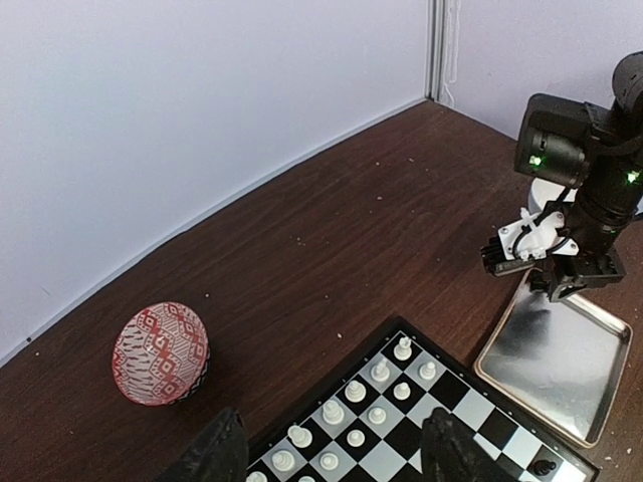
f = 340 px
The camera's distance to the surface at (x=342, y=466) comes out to 26.0 cm.
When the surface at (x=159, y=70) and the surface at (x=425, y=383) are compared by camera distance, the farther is the surface at (x=159, y=70).
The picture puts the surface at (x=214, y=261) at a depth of 45.0 cm.
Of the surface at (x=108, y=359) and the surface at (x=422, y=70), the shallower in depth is the surface at (x=108, y=359).
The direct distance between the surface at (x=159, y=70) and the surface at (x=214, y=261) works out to 27.2 cm.
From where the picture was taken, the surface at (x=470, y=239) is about 43.0 cm away.
